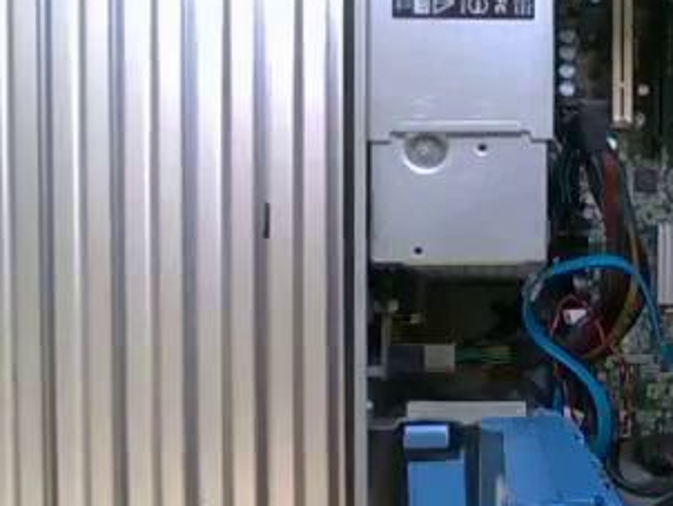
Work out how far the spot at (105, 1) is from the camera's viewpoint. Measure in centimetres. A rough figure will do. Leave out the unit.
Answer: 52
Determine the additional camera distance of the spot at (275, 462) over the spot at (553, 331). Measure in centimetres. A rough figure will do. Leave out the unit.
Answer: 8
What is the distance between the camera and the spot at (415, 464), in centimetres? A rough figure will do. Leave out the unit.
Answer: 32
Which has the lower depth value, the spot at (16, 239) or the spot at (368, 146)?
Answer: spot at (368, 146)
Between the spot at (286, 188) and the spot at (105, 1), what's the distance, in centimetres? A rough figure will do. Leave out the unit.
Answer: 14
